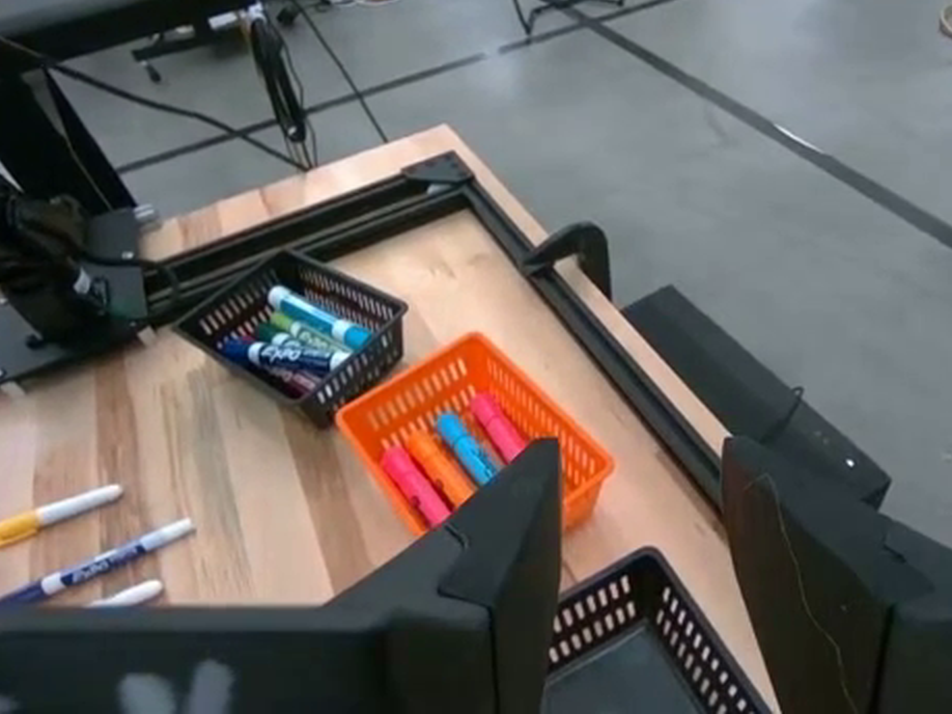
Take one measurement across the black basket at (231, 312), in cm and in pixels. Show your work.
True size ≈ 10.8 cm
Edges: (257, 386), (336, 272)
Apparent size = √((336 − 257)² + (386 − 272)²) = 139 px
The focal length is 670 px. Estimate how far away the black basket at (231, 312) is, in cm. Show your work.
Distance = focal length × true size ÷ apparent size = 670 × 10.8 ÷ 139 = 52.1 cm
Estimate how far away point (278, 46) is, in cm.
132.7
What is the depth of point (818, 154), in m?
2.210
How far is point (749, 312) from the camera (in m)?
1.734
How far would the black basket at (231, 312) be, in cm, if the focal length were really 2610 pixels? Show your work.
Distance = focal length × true size ÷ apparent size = 2610 × 10.8 ÷ 139 = 202.8 cm
